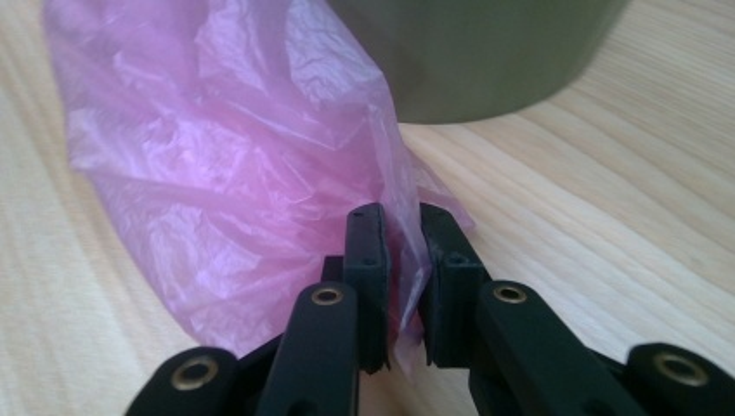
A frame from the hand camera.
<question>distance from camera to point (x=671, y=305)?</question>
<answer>about 4.1 in</answer>
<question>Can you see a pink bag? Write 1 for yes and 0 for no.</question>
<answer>1</answer>
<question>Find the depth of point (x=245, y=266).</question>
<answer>about 3.9 in</answer>
